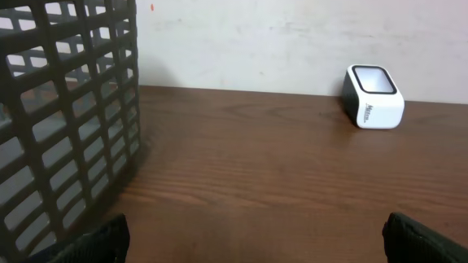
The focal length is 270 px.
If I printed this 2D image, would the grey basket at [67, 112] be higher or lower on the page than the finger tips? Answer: higher
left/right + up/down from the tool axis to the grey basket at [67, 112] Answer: left: 0.140 m; up: 0.000 m
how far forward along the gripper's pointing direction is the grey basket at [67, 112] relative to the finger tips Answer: 0.113 m
